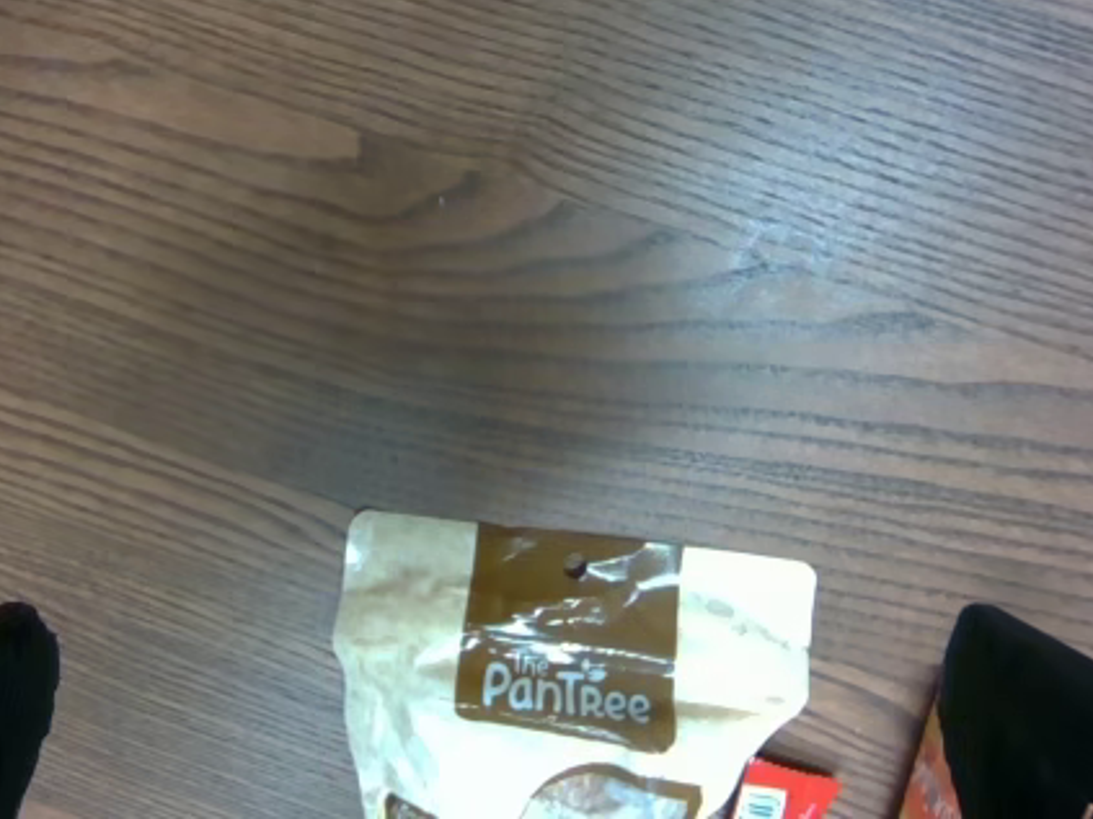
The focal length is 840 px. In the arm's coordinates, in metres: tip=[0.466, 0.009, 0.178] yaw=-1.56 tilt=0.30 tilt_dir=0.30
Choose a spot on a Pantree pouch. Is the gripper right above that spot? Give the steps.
Pantree pouch: pixel (574, 665)
Spot straight below the gripper: (532, 368)
Error right in the image ≈ 0.017 m
Error up in the image ≈ -0.094 m
Image right, in the arm's axes = (cos(yaw), sin(yaw)) = (cos(-1.56), sin(-1.56)) = (0.011, -1.000)
Image up, in the arm's axes = (-sin(yaw), cos(yaw)) = (1.000, 0.011)
Move = error right × image right + error up × image up = 0.017 × (0.011, -1.000) + (-0.094) × (1.000, 0.011) = (-0.094, -0.018) m
Goal = tip + move = (0.466, 0.009) + (-0.094, -0.018) = (0.372, -0.009) m
Distance to move = √((-0.094)² + (-0.018)²) = 0.096 m
Lined up (within 0.02 m)? 0.096 ≥ 0.02, so no
